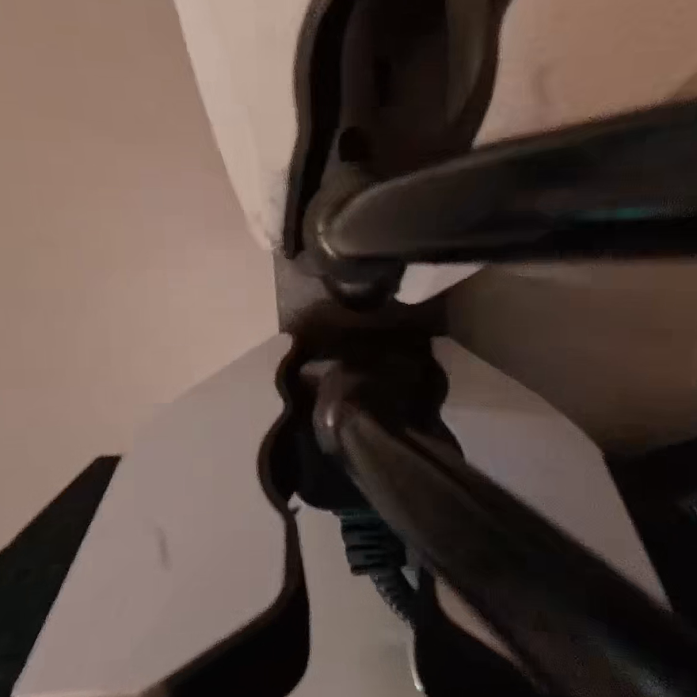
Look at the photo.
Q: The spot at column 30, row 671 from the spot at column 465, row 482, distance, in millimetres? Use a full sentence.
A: The spot at column 30, row 671 and the spot at column 465, row 482 sit about 49 millimetres from each other.
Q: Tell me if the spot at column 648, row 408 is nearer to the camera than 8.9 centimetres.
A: No.
